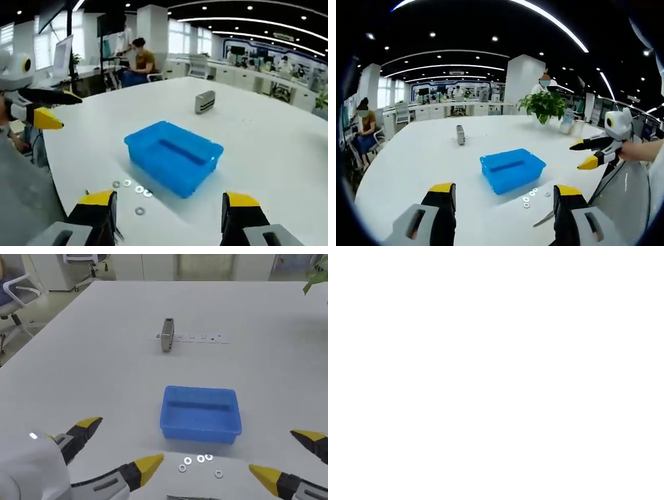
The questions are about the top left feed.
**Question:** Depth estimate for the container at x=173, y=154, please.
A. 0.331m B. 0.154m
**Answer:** A

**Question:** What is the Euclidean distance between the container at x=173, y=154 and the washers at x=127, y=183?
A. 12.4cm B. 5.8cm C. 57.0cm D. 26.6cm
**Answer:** A

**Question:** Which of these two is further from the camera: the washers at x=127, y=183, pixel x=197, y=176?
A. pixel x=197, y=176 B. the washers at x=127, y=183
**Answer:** B

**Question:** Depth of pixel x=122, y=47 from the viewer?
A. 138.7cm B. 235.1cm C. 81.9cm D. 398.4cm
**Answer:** B

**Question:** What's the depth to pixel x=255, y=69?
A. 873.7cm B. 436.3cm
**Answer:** B

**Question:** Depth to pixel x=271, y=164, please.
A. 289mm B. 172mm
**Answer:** A

